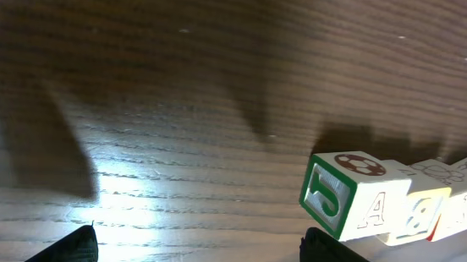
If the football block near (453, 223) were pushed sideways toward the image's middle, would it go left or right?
left
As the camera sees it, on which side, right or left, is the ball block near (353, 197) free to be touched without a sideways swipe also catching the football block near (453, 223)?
left
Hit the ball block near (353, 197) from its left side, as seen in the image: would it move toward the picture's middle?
no
